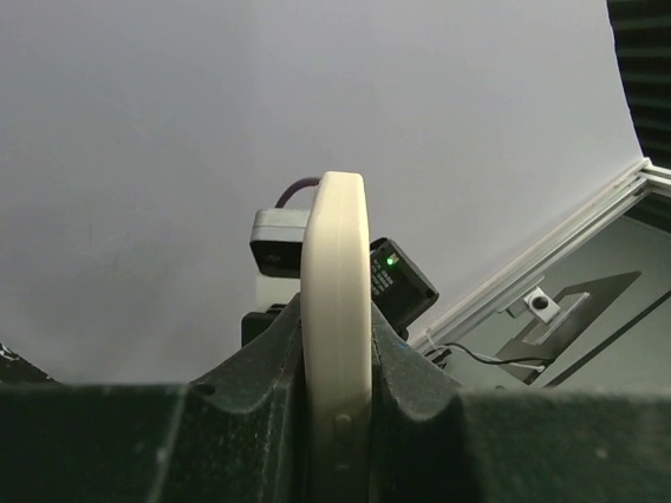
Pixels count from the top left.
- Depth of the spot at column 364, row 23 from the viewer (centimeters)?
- 56.4 cm
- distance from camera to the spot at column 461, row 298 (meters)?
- 0.816 m
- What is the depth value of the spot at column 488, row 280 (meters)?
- 0.807 m
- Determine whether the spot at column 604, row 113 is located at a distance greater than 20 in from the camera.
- Yes
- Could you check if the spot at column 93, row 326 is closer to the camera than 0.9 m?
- Yes
